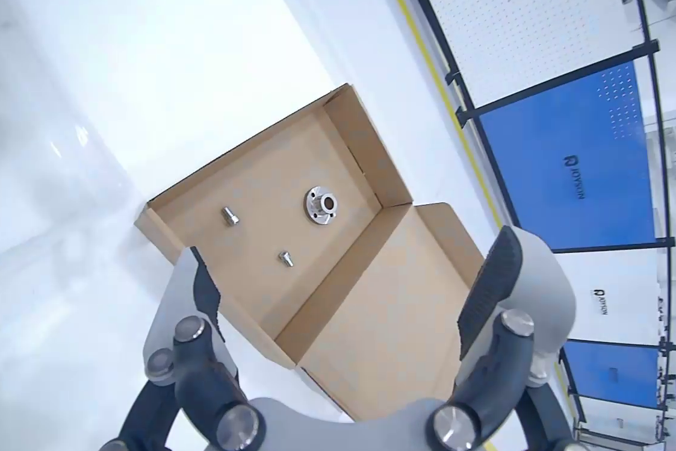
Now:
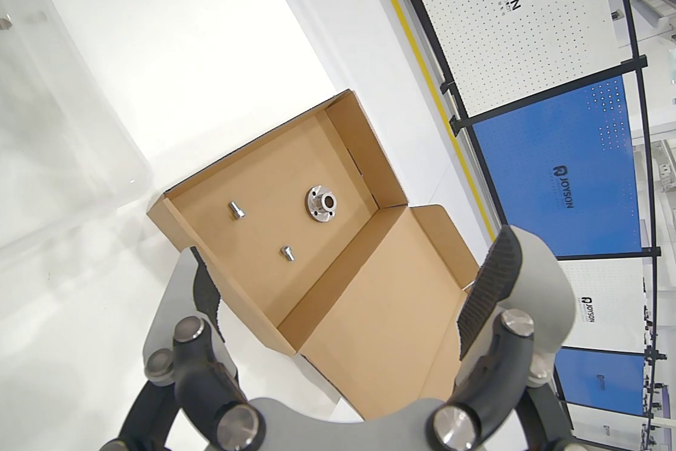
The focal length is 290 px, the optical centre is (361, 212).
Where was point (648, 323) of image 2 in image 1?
[662, 314]
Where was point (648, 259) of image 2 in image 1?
[662, 250]
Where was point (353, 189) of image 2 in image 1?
[355, 188]
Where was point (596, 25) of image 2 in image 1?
[606, 9]
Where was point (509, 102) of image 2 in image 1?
[517, 91]
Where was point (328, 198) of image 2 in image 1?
[328, 199]
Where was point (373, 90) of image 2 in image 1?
[375, 83]
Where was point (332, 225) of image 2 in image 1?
[333, 227]
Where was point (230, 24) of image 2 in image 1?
[219, 20]
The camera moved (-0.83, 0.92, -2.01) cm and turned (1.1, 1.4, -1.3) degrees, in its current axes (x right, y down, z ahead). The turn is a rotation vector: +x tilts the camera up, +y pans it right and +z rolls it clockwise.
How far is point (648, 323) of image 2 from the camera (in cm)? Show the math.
In image 1: (662, 314)
Lens distortion: too large to triangulate
Estimated depth ≈ 229.2 cm
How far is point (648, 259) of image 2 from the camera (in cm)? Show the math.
In image 1: (662, 250)
Lens distortion: too large to triangulate
Estimated depth ≈ 204.0 cm
